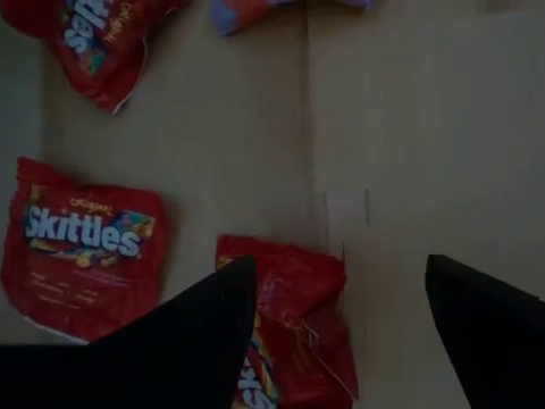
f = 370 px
Q1. What's the camera depth reading for the red packet near [291, 331]? Answer in a sentence.
A1. The z-distance from the camera to the red packet near [291, 331] is 0.129 m.

Q2. Quick one: the spot at pixel [466, 211] or the spot at pixel [265, 164], which is farther out from the camera? Answer in a sentence.
A2. Checking the spot at pixel [265, 164] against the spot at pixel [466, 211], the farther from the camera turns out to be the spot at pixel [265, 164].

Q3. i need the depth for the spot at pixel [102, 331]
Answer in a sentence.
A3. In this image, the depth of the spot at pixel [102, 331] is roughly 0.170 m.

